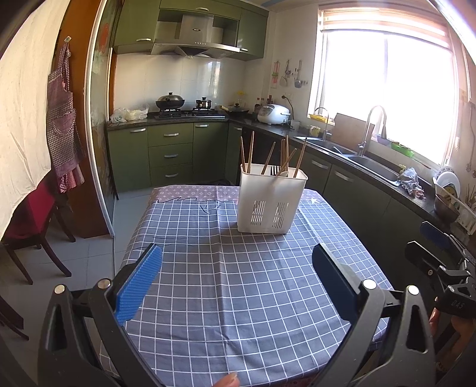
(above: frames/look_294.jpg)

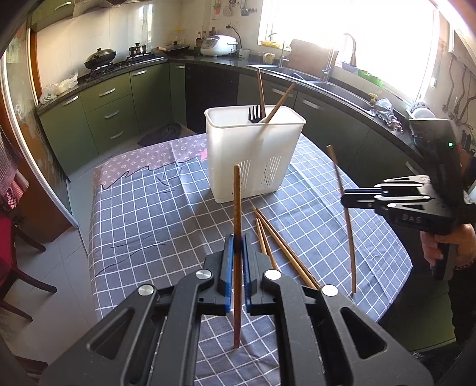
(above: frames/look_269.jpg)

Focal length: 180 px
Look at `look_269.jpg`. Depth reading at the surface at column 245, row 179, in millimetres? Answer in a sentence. It's 298 millimetres away.
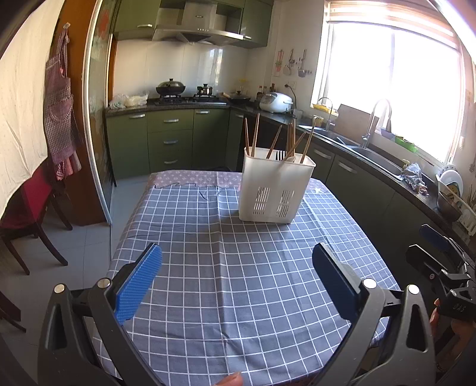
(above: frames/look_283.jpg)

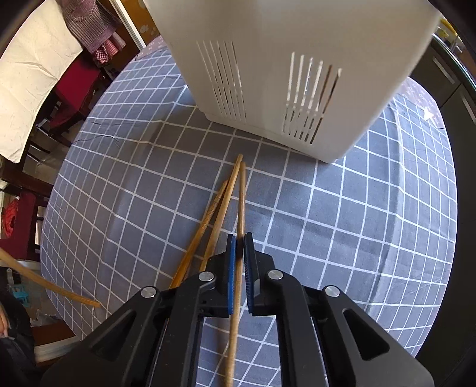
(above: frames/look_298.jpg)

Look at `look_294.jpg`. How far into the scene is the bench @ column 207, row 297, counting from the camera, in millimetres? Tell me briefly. 281 millimetres or so.
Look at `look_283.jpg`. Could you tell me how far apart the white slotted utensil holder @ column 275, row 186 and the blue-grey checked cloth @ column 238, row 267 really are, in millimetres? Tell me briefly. Straight line: 172 millimetres.
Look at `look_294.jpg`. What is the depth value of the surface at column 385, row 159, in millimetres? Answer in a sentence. I'd estimate 1028 millimetres.
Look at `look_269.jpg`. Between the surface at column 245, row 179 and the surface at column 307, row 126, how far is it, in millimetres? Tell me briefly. About 745 millimetres.
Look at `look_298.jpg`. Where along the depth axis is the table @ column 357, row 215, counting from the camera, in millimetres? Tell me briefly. Roughly 128 millimetres.
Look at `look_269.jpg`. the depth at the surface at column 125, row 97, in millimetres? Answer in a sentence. It's 1220 millimetres away.
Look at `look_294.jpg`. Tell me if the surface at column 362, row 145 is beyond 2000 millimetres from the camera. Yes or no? no
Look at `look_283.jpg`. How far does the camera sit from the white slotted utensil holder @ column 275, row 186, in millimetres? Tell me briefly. Close to 364 millimetres.
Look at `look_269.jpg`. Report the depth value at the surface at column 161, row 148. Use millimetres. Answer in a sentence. That's 429 millimetres.
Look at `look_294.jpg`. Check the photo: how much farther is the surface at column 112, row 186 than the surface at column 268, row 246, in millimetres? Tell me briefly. Something like 1135 millimetres.
